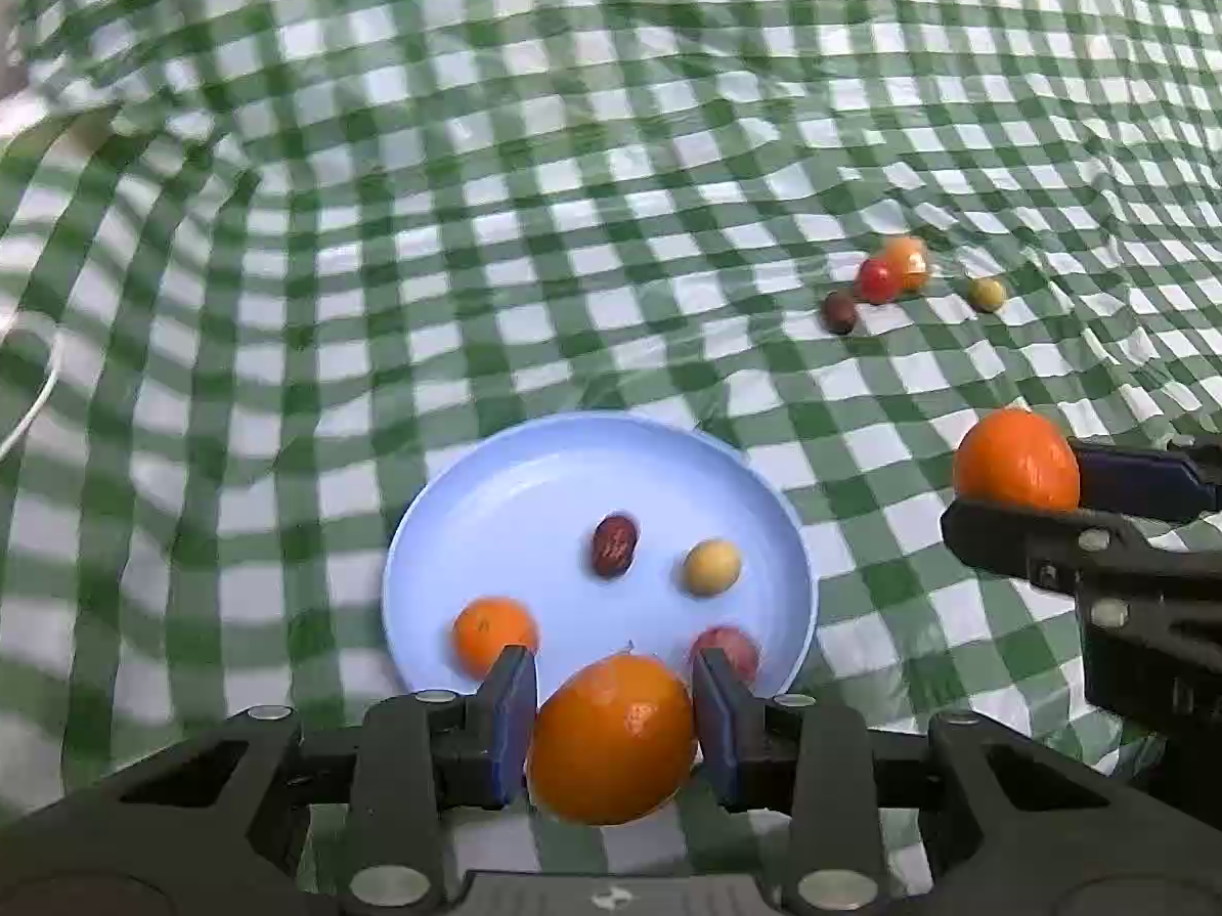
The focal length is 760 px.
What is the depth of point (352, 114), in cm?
55.6
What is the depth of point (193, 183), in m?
0.48
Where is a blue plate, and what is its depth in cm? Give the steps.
Location: (507, 523)
Endpoints: (385, 563), (806, 549)
Size in pixels = √((806 - 385)² + (563 - 549)²) = 421 px
True size ≈ 20.1 cm
Depth = focal length × true size / size in pixels = 760 × 20.1 / 421 = 36.3 cm
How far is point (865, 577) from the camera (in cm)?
36.9
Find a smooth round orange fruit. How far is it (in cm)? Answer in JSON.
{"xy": [615, 736], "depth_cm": 13.1}
